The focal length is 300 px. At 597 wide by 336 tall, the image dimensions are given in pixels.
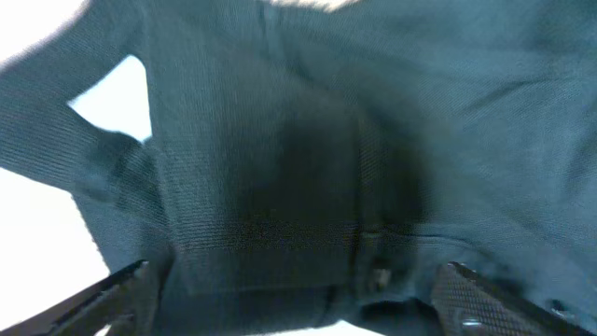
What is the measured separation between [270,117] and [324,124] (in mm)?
21

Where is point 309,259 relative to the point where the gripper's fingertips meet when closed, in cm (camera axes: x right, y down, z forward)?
(0.5, 0.0, 1.8)

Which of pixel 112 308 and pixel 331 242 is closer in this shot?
pixel 112 308

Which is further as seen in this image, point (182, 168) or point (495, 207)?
point (495, 207)

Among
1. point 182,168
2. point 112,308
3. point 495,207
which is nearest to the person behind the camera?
point 112,308

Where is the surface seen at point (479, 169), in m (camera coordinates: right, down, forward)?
(0.081, 0.001, 0.132)

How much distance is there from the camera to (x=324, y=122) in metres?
0.12

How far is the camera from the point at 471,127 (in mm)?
132

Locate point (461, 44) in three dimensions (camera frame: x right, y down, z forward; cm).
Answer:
(7.2, -5.3, 13.0)

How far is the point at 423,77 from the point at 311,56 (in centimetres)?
5.0

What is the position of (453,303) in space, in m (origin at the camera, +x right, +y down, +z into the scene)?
(0.045, 0.039, 0.085)

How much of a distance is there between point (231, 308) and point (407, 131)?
0.329 ft

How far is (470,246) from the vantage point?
0.13 metres

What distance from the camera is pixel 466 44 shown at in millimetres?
130

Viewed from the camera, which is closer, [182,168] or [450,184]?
[182,168]

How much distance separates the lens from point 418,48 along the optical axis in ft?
0.42

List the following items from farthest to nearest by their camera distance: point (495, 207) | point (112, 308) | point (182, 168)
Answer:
point (495, 207) > point (182, 168) > point (112, 308)

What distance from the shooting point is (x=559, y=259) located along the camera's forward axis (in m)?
0.13

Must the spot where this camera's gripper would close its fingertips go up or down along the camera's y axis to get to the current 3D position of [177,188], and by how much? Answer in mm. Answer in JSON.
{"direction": "up", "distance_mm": 27}

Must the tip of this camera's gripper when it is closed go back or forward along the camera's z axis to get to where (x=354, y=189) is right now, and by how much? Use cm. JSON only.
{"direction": "forward", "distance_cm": 2.3}

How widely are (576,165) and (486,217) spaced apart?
45 mm

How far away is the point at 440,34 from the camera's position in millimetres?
130

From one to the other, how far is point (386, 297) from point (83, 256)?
0.400ft

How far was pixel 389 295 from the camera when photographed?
0.400 ft

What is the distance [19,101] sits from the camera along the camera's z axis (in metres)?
0.10

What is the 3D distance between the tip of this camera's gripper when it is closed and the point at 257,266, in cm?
2.0

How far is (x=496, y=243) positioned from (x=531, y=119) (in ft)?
0.18
